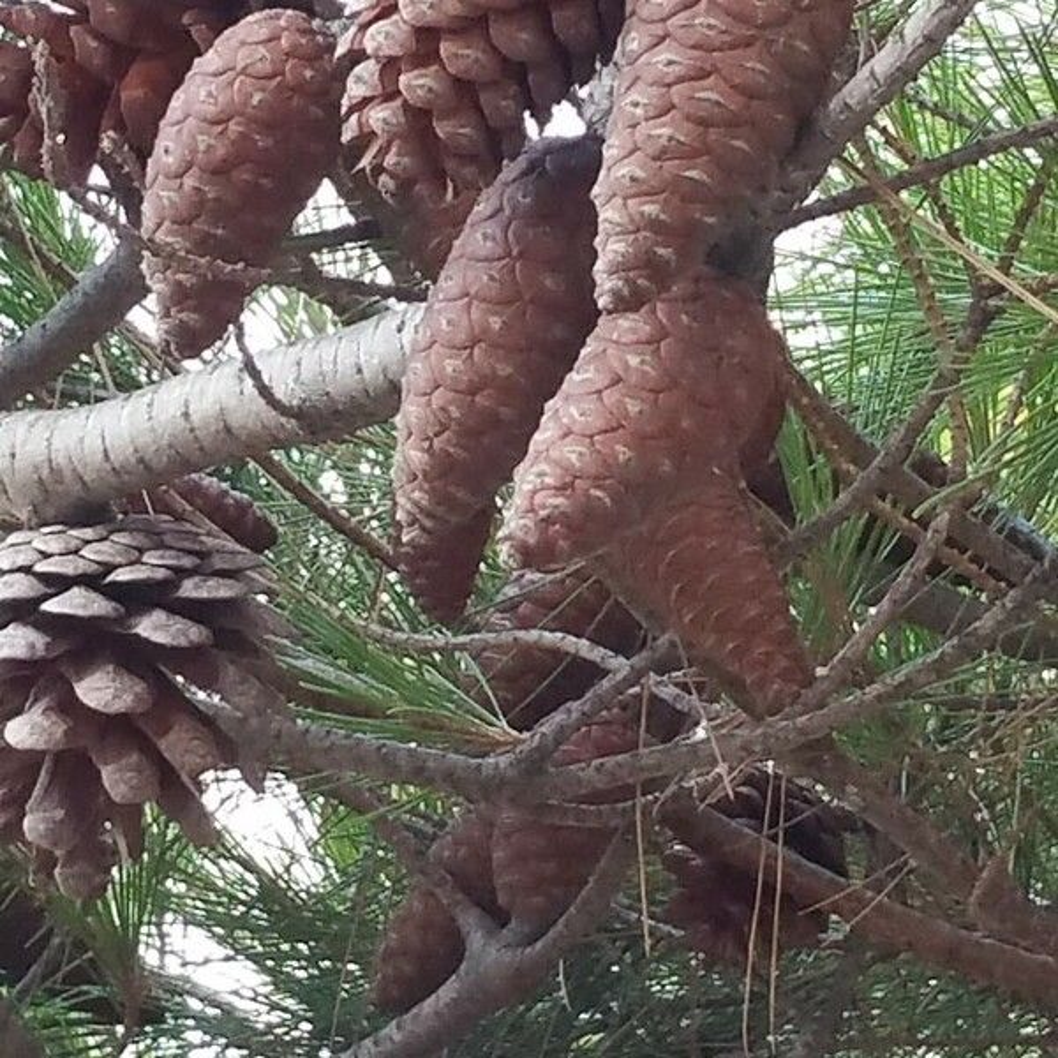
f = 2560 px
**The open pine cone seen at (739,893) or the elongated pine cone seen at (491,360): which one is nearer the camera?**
the elongated pine cone

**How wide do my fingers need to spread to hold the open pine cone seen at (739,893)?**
6.4 centimeters

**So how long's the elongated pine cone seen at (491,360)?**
10.2 centimeters

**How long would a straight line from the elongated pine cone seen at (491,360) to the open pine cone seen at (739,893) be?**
34.7 centimeters

